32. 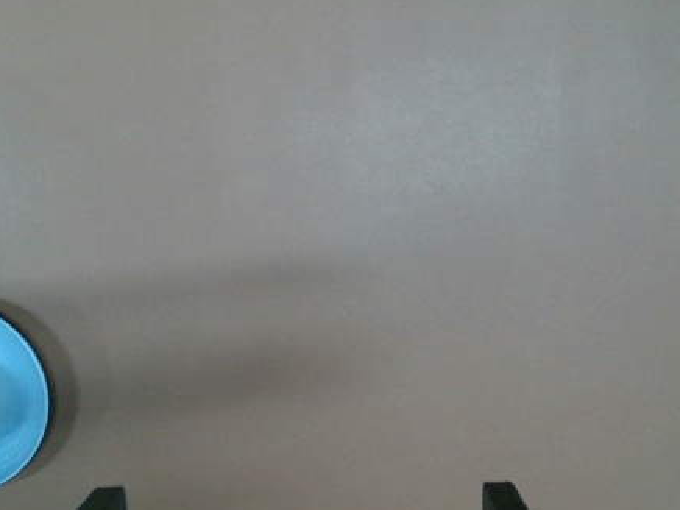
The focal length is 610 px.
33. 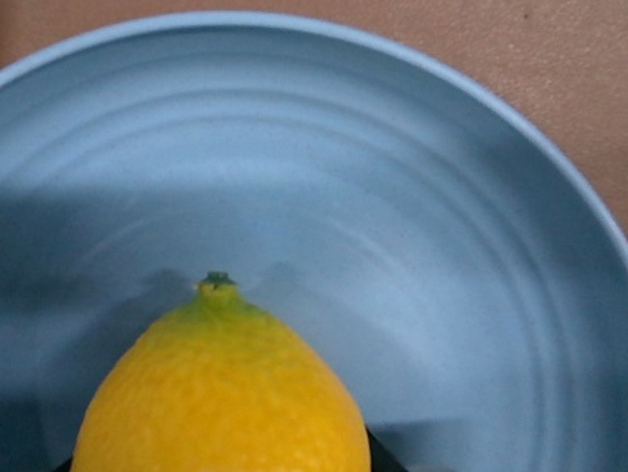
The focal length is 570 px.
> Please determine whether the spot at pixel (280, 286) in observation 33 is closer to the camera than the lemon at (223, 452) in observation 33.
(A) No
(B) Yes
(A) No
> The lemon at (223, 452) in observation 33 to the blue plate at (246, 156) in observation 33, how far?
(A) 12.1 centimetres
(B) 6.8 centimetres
(B) 6.8 centimetres
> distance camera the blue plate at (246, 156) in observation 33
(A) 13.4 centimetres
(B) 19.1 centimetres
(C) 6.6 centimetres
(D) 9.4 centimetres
(A) 13.4 centimetres
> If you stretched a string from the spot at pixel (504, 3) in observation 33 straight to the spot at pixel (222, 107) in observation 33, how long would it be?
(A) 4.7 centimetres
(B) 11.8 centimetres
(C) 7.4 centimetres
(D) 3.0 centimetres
(C) 7.4 centimetres
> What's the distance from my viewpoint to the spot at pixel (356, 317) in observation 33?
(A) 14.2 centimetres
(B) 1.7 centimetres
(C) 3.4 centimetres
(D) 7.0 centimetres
(A) 14.2 centimetres
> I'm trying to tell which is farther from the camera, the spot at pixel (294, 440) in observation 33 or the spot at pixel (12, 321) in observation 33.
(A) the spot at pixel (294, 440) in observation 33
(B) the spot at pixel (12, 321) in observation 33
(B) the spot at pixel (12, 321) in observation 33
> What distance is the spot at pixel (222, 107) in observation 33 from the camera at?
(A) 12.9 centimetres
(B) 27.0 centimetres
(A) 12.9 centimetres
